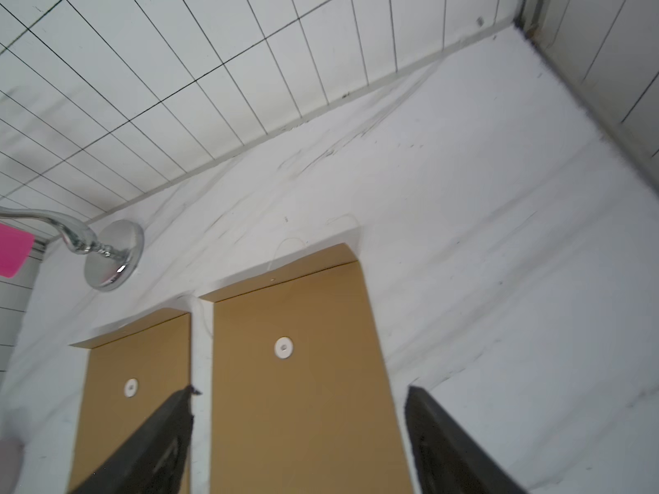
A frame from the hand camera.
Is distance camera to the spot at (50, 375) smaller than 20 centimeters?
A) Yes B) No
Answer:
B)
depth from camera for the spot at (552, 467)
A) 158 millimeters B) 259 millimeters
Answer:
B)
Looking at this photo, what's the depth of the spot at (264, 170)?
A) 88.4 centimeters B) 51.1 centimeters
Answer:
B)
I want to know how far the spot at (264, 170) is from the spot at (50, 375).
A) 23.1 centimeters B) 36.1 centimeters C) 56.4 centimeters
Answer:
C)
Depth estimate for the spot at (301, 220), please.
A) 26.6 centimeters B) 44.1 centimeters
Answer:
B)
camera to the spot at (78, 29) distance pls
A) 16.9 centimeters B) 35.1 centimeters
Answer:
B)
